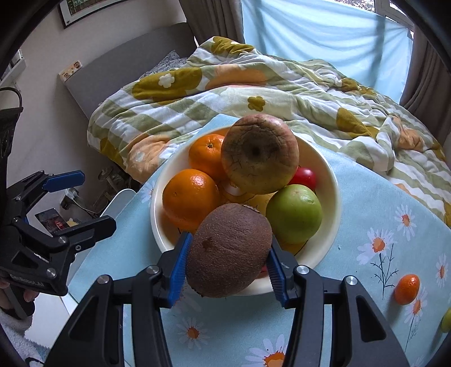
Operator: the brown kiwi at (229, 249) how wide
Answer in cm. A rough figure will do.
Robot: 5 cm
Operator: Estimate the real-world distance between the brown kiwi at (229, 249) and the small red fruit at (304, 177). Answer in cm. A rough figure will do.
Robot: 12 cm
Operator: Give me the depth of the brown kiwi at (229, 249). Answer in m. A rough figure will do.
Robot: 0.09 m
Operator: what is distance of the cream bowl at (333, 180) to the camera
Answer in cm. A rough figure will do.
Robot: 16 cm
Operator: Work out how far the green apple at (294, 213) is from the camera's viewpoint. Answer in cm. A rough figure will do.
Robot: 13 cm
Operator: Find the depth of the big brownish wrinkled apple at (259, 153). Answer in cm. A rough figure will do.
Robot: 13 cm
